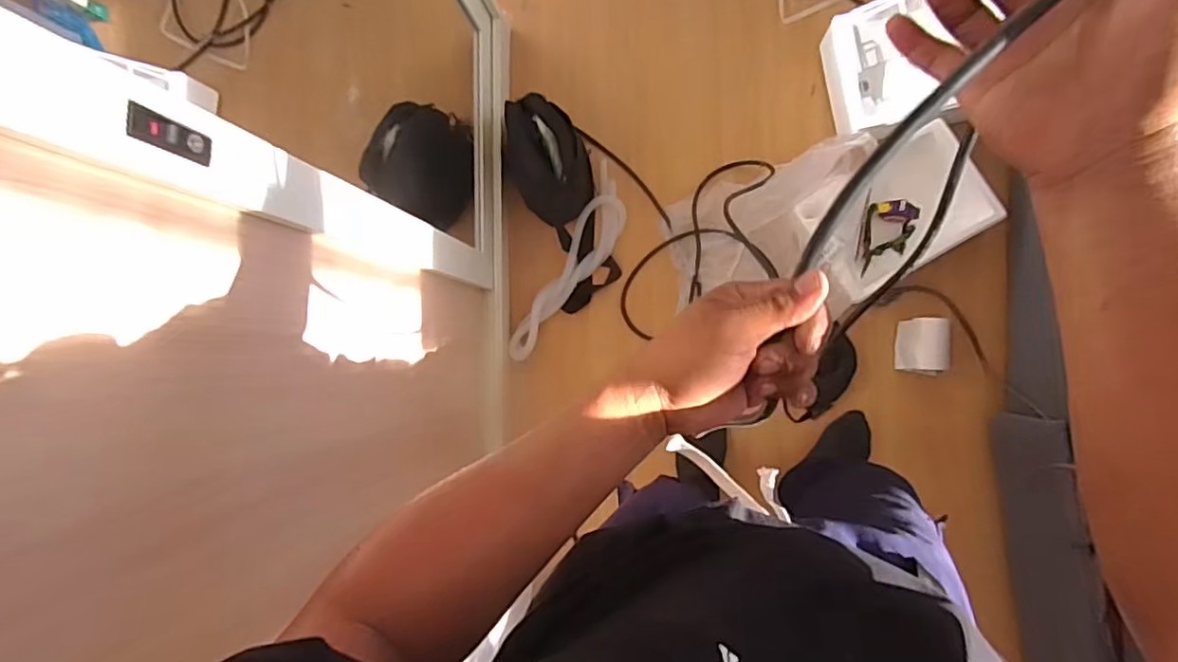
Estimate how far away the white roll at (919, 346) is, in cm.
125.3
